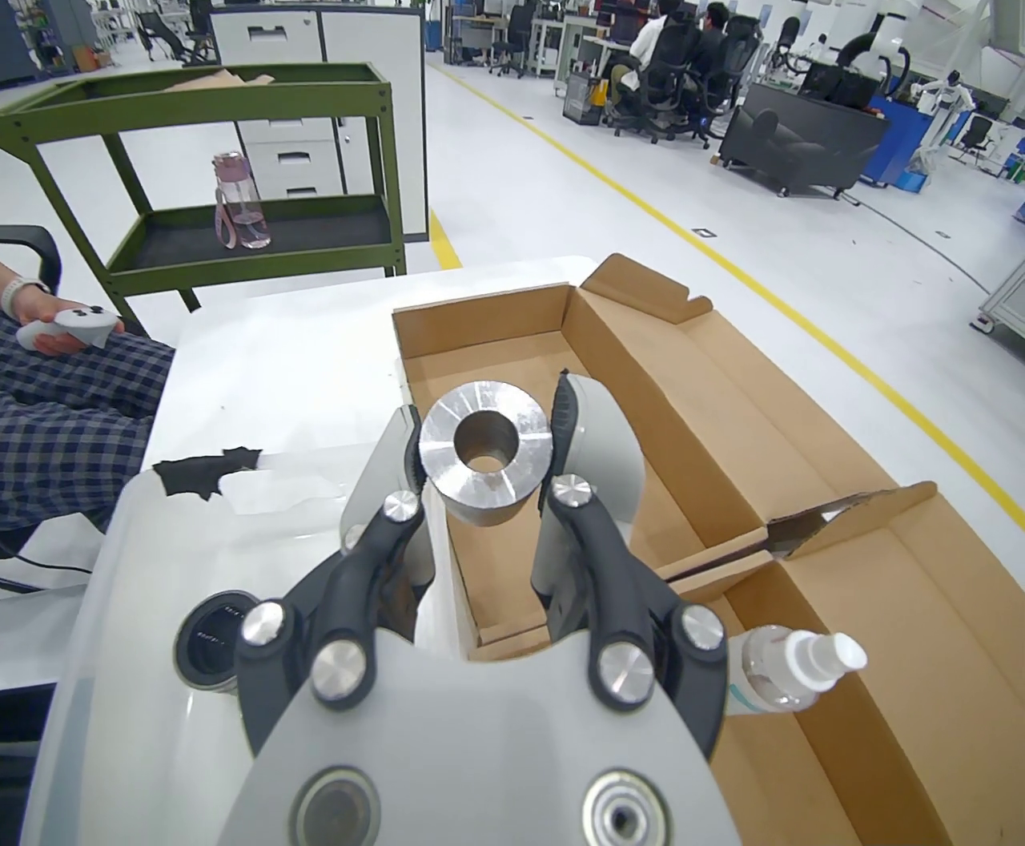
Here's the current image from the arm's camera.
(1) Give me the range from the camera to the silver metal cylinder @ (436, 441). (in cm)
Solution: 10.9cm
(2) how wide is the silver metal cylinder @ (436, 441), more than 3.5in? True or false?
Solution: false
